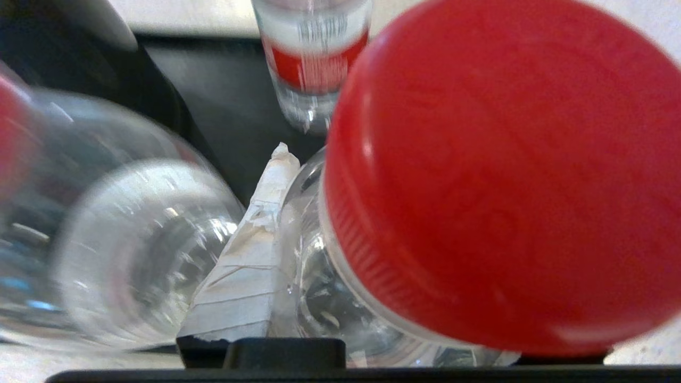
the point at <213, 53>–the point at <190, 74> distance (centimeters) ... 2.7
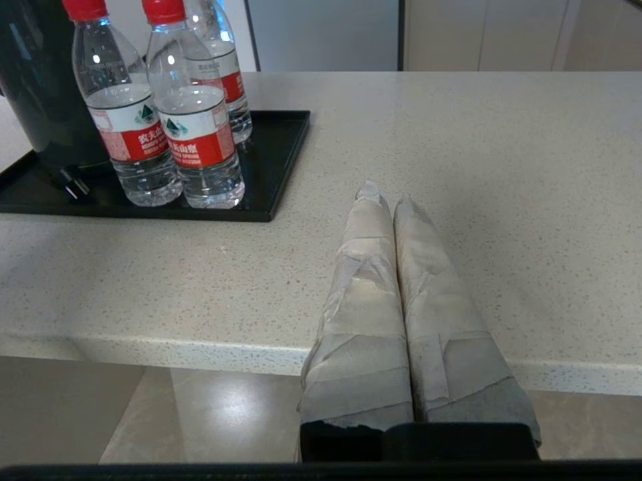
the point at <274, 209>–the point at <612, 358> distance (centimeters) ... 33.3
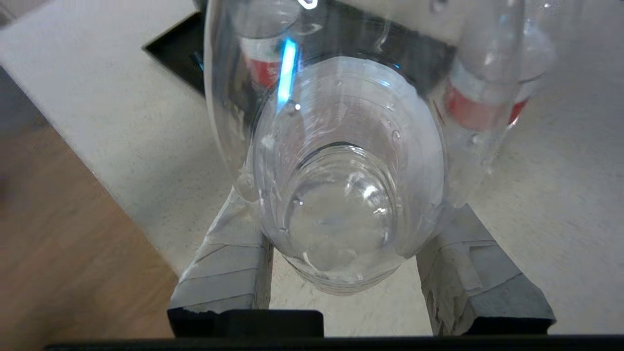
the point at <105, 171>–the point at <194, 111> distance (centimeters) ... 10.5
